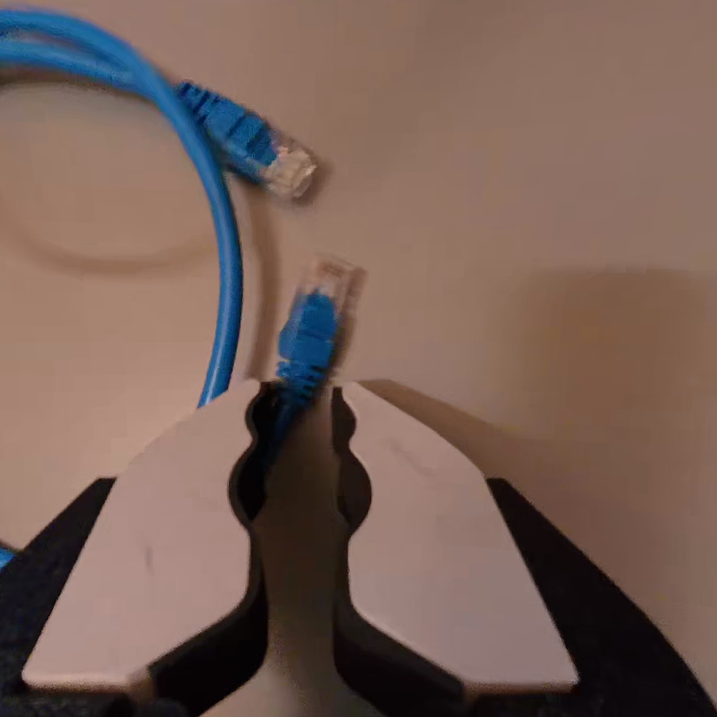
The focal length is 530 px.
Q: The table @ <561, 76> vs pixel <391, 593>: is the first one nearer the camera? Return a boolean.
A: false
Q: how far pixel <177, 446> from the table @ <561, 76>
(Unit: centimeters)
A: ~13.7 cm
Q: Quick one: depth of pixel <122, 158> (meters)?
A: ~0.158 m
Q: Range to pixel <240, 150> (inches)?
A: ~5.8 in
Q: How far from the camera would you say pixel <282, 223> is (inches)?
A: ~6.1 in
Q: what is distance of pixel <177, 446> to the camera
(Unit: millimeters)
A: ~97 mm
